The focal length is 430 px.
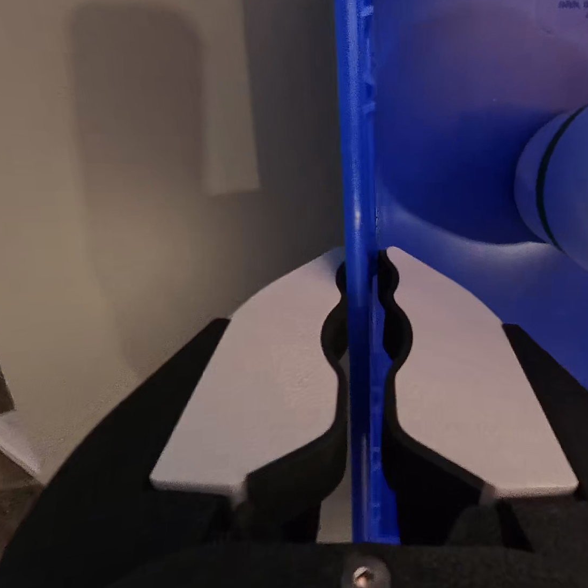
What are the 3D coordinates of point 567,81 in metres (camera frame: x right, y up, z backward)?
(0.112, 0.087, -0.156)

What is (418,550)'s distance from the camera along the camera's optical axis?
0.169 ft

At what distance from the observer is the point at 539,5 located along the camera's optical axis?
5.84 inches

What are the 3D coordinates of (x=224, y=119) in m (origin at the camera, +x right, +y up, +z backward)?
(-0.028, 0.075, -0.192)

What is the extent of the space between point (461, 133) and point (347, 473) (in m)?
0.19

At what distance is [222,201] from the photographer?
202 millimetres

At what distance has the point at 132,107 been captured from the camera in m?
0.20

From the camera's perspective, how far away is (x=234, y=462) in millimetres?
70

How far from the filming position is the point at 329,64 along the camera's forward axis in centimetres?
17.9

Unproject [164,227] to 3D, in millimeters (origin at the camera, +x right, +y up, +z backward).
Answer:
(-56, 31, -209)

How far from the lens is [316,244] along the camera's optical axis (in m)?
0.20

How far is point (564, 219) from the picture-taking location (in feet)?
0.41

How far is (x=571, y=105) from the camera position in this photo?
159 mm
